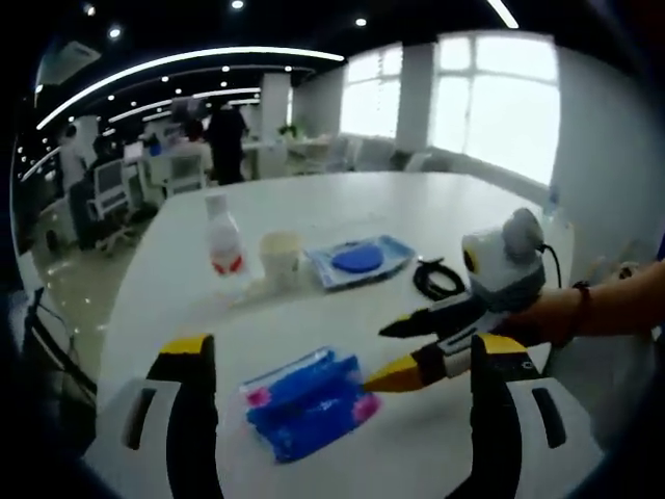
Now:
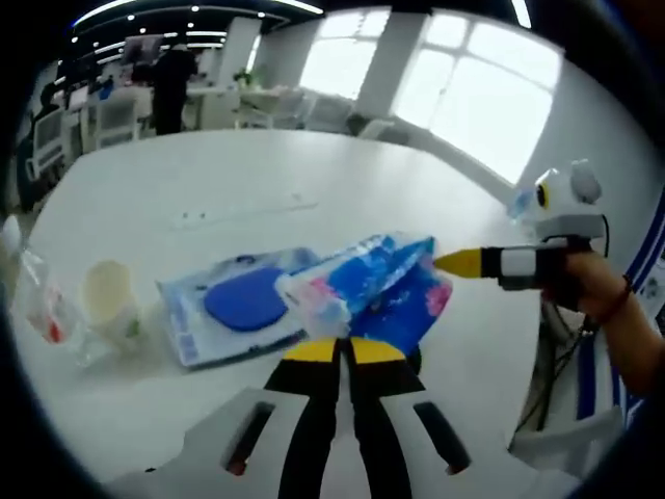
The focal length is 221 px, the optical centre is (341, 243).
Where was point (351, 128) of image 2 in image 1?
[396, 164]
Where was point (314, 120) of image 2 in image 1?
[362, 162]
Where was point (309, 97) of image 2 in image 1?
[353, 141]
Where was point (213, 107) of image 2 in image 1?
[267, 160]
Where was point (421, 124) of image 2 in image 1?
[456, 149]
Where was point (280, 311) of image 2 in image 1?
[378, 262]
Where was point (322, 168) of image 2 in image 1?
[383, 197]
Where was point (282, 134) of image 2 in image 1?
[345, 176]
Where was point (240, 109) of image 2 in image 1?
[289, 160]
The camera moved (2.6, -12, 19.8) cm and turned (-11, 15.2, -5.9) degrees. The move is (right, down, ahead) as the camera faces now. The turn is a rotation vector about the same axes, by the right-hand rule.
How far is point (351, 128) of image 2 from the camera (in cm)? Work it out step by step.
Match in image 1: (396, 164)
Lens distortion: too large to triangulate
Depth by eye ≈ 227.2 cm
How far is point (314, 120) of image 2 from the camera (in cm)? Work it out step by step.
Match in image 1: (362, 162)
Lens distortion: too large to triangulate
Depth by eye ≈ 210.5 cm
